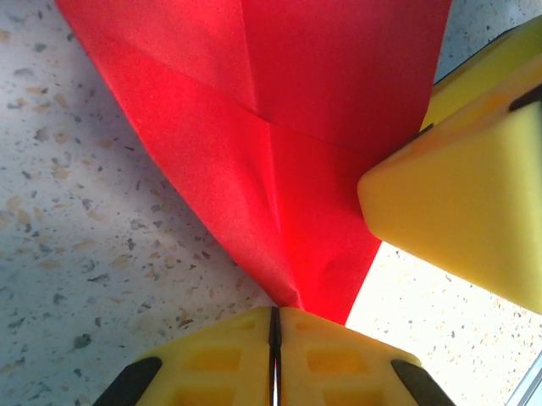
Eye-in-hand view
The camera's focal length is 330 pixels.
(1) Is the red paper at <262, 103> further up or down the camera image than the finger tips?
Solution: up
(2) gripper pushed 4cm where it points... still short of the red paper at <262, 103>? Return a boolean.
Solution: false
